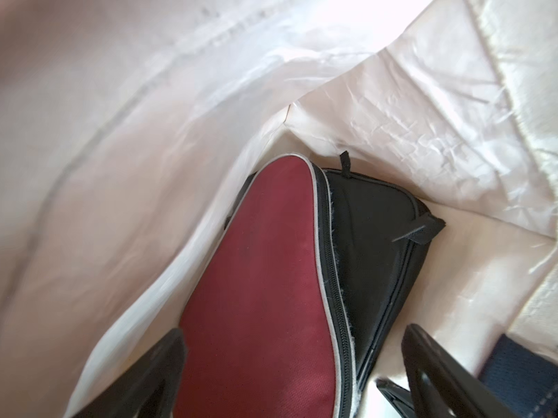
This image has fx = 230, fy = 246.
Point [273, 165] — depth?
(A) 27.6cm
(B) 55.1cm
(A) 27.6cm

Estimate the camera's range to point [353, 371].
(A) 85.0cm
(B) 40.3cm
(C) 19.1cm
(C) 19.1cm

Which is closest to the camera between point [322, 263] and point [173, 341]?
(A) point [173, 341]
(B) point [322, 263]
(A) point [173, 341]

How far is point [149, 386] to point [322, 263]?
(A) 3.6cm
(B) 7.7cm
(C) 16.4cm
(C) 16.4cm

I want to know how far point [180, 325] is from the camera.
(A) 24.2cm
(B) 46.6cm
(A) 24.2cm

